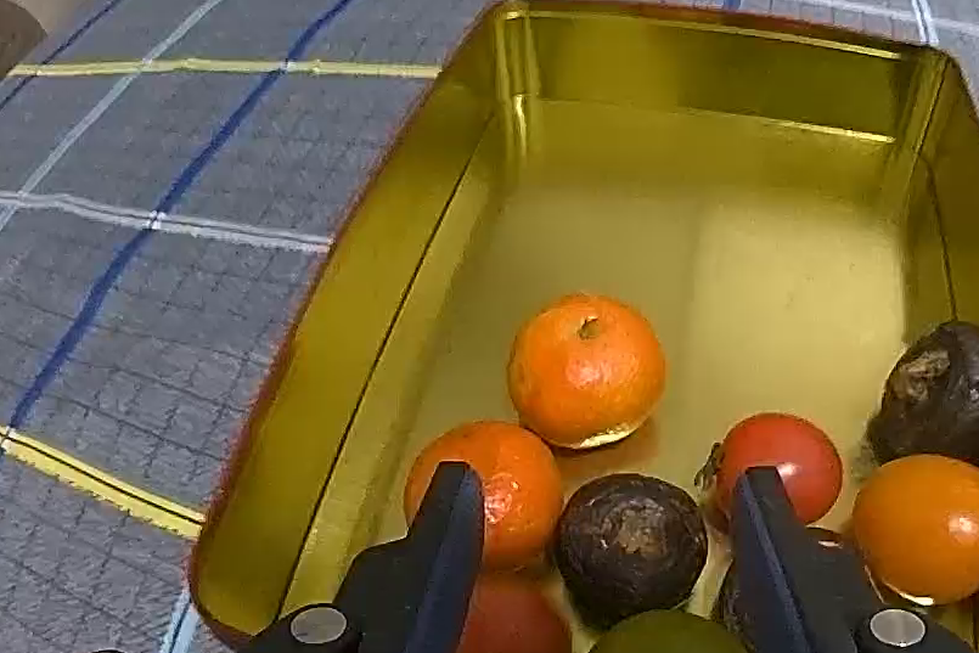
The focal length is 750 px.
Before I do anything, I need to know how wide the smooth orange fruit located at (589, 367) is.
approx. 0.040 metres

Please compute the straight-line distance between the small red tomato located at (792, 444) and the smooth orange fruit located at (589, 367).
approx. 0.052 metres

What's the z-distance of the small red tomato located at (792, 444) from the camera?
approx. 0.168 metres

